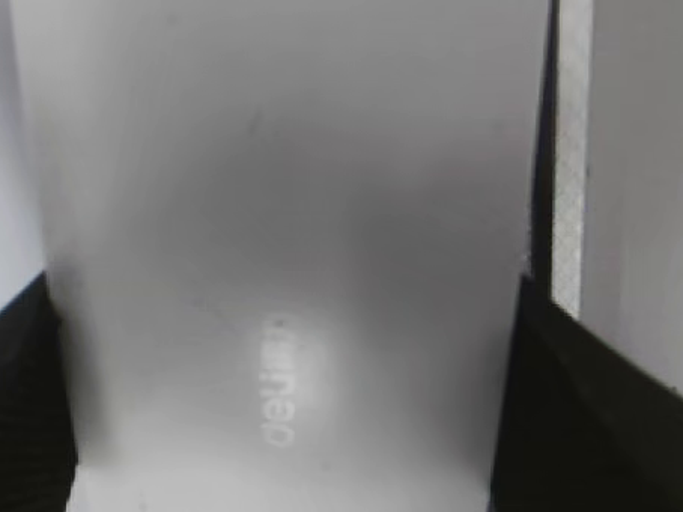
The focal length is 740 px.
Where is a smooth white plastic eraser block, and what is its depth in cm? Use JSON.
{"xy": [280, 176], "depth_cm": 9.0}
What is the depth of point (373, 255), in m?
0.093
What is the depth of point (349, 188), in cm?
9.0
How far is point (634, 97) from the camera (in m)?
0.121
